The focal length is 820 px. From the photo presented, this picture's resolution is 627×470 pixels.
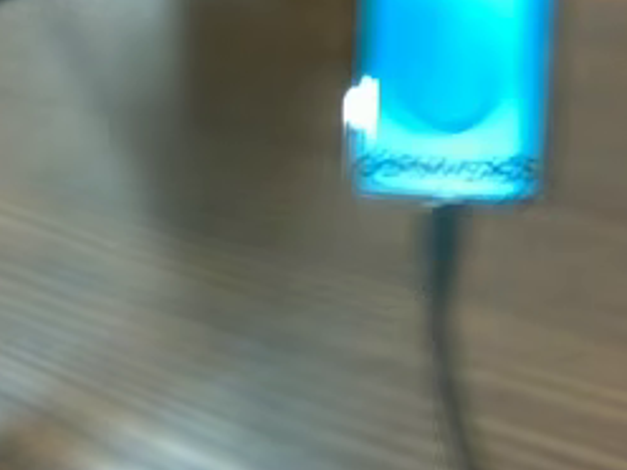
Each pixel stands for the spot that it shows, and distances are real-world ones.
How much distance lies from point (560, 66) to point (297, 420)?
0.611ft

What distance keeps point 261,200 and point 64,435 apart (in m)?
0.16

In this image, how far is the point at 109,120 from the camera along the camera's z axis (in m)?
0.40

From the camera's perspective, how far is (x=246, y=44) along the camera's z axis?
1.202 feet

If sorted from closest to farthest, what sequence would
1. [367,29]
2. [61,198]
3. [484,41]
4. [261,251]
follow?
[484,41], [367,29], [261,251], [61,198]

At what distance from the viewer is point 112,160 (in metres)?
0.40

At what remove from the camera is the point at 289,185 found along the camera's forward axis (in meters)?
0.36

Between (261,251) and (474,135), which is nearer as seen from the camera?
(474,135)

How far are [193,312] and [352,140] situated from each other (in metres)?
0.11

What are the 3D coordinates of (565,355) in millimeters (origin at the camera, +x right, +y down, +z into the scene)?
(96, 45, 328)

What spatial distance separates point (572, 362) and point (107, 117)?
0.24 metres

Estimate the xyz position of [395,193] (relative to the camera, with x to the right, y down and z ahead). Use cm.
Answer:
(3.4, -1.8, 34.6)

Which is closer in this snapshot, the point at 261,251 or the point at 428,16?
the point at 428,16

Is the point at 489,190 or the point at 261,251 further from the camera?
the point at 261,251

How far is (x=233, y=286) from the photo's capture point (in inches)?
14.82

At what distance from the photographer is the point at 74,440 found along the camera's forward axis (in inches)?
16.35

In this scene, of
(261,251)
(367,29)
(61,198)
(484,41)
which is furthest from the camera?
(61,198)

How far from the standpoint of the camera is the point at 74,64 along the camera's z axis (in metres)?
0.40

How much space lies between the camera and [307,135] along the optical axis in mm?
359

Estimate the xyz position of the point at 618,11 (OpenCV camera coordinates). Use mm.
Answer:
(116, -85, 311)

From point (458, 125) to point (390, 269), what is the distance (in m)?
0.07

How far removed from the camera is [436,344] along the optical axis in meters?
0.35

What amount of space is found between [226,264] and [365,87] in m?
0.10
